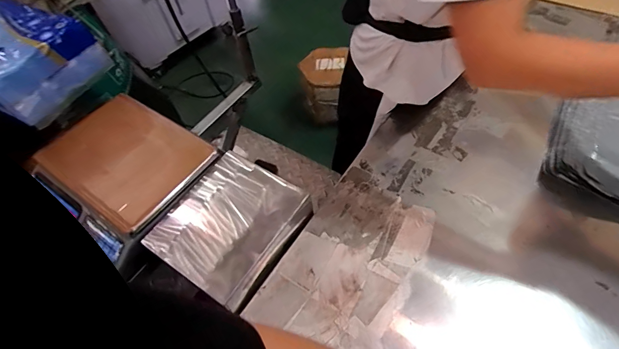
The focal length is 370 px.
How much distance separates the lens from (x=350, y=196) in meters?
0.725

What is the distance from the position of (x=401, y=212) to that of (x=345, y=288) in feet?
0.596

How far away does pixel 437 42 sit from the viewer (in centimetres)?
68.8

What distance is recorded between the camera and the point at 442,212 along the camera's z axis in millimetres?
694

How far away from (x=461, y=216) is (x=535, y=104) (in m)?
0.331

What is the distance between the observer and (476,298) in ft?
2.004

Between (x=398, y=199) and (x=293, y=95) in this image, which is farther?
(x=293, y=95)

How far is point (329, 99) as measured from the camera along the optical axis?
1691 millimetres

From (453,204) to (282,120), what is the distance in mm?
1259

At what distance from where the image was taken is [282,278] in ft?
2.122

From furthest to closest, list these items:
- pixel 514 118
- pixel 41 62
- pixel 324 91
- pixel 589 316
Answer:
pixel 324 91 > pixel 514 118 > pixel 41 62 > pixel 589 316

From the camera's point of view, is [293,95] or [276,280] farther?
[293,95]

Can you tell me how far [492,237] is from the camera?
0.662m

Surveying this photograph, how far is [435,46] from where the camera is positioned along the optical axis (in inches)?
27.33

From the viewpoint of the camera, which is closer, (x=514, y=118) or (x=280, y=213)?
(x=280, y=213)

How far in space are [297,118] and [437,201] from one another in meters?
1.214

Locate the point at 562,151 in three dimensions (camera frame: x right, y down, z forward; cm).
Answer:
(50.3, -4.5, 73.3)

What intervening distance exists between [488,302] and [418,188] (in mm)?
233

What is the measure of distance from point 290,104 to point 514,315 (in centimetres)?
147.7

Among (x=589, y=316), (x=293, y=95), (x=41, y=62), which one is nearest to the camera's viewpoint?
(x=589, y=316)

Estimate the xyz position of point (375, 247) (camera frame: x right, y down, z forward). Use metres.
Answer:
(0.120, 0.131, 0.663)

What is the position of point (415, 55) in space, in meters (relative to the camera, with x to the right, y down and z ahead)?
(0.205, -0.231, 0.712)

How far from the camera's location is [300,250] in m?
0.671
